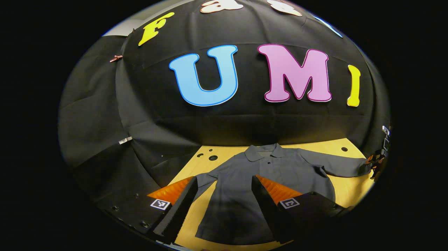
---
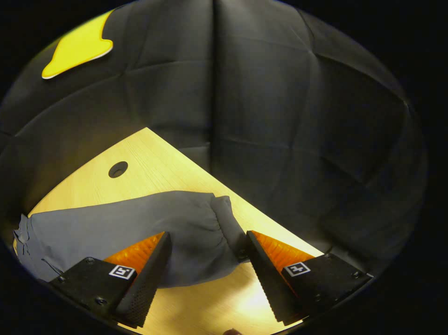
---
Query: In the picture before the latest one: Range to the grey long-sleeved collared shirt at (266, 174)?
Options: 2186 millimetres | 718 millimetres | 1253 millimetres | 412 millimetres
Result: 412 millimetres
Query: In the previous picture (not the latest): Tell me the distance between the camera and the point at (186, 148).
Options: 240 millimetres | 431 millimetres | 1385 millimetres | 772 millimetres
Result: 772 millimetres
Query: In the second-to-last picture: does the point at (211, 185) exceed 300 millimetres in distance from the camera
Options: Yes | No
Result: Yes
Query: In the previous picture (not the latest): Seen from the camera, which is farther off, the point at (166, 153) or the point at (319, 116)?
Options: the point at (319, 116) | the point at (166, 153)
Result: the point at (166, 153)
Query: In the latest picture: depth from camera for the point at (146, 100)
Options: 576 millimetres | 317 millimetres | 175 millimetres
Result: 317 millimetres
